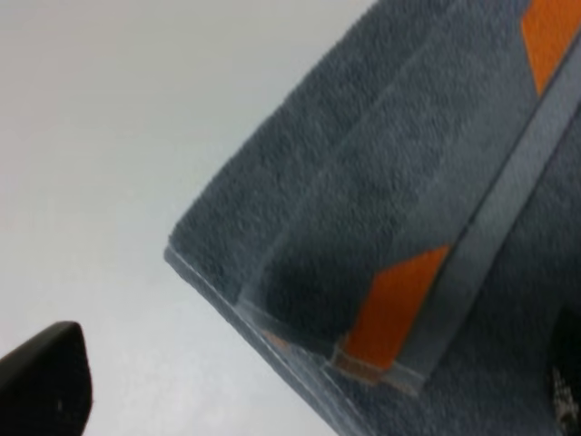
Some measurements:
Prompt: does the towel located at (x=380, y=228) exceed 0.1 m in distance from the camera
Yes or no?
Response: Yes.

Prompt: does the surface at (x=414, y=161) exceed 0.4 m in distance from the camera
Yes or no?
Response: No.

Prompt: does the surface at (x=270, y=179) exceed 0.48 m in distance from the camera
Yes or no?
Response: No.

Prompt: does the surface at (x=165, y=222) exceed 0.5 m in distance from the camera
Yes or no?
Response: No.

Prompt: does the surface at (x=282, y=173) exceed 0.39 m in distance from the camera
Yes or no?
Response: No.

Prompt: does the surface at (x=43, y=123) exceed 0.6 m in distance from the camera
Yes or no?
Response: No.

